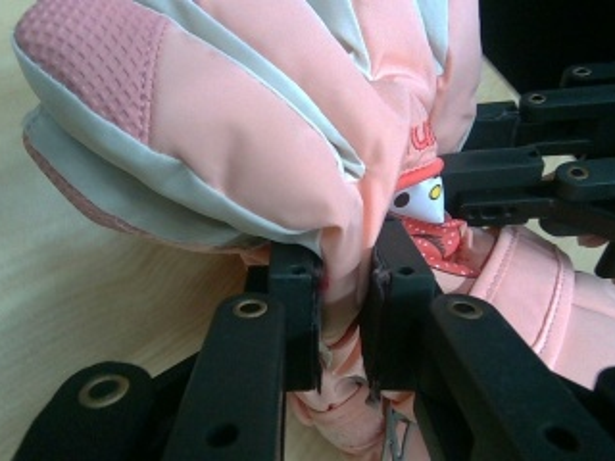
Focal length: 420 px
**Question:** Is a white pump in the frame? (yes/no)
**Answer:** No.

